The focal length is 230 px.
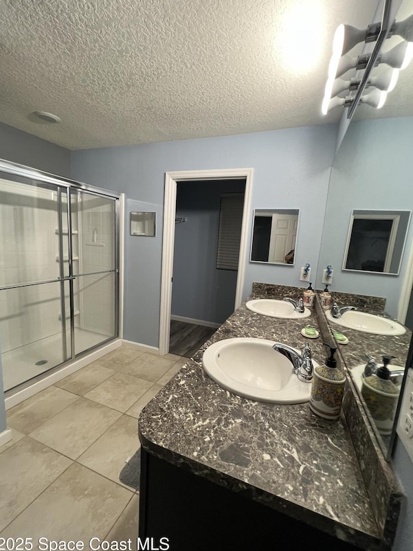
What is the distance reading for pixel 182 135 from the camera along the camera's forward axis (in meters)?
2.18

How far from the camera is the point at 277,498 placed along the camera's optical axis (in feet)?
1.45

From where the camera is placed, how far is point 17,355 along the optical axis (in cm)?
235

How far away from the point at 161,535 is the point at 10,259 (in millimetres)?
2829

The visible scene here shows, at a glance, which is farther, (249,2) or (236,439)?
(249,2)

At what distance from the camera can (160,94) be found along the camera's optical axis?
1584mm

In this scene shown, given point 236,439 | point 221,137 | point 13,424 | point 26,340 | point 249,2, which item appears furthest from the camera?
point 26,340

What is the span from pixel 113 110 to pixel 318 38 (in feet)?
4.82

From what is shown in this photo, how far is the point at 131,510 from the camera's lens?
112 cm

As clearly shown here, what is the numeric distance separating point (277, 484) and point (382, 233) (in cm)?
82

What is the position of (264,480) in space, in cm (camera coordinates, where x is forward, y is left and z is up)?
(47, -12, -43)

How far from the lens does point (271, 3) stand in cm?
95

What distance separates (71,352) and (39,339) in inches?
27.4

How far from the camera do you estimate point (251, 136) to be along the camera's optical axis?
2.06 meters

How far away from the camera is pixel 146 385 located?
2.08 m

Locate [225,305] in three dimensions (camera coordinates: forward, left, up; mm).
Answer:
(3524, -282, -470)

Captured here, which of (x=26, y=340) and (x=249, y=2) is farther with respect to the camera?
(x=26, y=340)

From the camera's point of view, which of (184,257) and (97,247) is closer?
(97,247)

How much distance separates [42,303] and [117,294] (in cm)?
91

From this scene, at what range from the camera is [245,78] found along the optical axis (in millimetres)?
1385

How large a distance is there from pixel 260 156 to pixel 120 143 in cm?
151

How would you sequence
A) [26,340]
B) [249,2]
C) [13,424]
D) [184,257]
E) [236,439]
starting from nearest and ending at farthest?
[236,439], [249,2], [13,424], [26,340], [184,257]

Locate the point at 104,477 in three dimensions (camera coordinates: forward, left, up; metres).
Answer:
(1.26, 0.58, -1.14)
